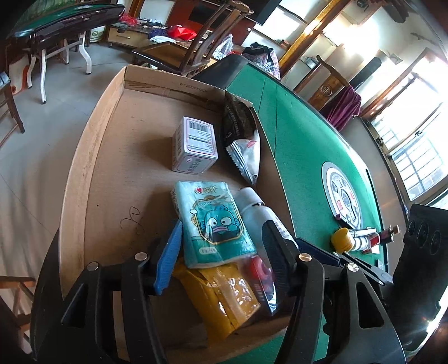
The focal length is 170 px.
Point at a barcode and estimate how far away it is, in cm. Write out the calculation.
Pixel: (193, 125)
Endpoints: (189, 124), (207, 129)
Span in pixels = sqrt((207 - 189)**2 + (129 - 124)**2) = 19 px
True span ~ 1.9 cm
Depth = focal length * true span / span in pixels = 170 * 1.9 / 19 = 17.0 cm
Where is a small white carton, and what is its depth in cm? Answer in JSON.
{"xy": [195, 152], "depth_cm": 15.1}
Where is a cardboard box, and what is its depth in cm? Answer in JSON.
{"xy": [117, 205], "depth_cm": 12.9}
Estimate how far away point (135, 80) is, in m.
0.175
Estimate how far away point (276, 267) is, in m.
0.084
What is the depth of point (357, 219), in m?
0.368
